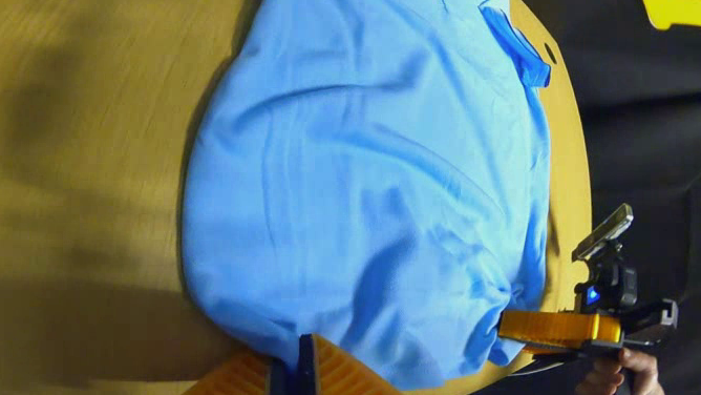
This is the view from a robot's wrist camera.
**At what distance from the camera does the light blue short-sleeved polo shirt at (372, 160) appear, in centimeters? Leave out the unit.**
18.4

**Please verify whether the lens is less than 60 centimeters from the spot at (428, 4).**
yes

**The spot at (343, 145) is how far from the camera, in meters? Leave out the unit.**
0.173

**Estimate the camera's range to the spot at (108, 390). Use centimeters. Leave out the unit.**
9.1

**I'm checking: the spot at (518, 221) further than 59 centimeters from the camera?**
no

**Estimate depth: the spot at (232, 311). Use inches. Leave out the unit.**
5.0

